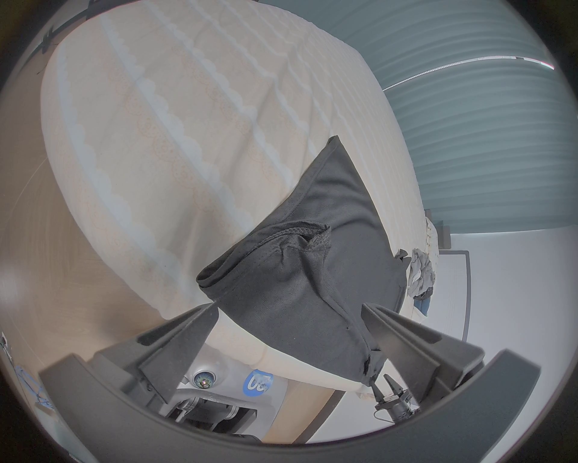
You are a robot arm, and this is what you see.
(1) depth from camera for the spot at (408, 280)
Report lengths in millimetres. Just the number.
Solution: 590
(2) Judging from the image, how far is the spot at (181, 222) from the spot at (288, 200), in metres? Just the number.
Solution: 0.112
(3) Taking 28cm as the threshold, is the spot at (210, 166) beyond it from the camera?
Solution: No
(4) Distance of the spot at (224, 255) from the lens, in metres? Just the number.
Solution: 0.133
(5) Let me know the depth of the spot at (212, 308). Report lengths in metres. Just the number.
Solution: 0.085
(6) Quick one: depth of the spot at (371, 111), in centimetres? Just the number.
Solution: 42.4
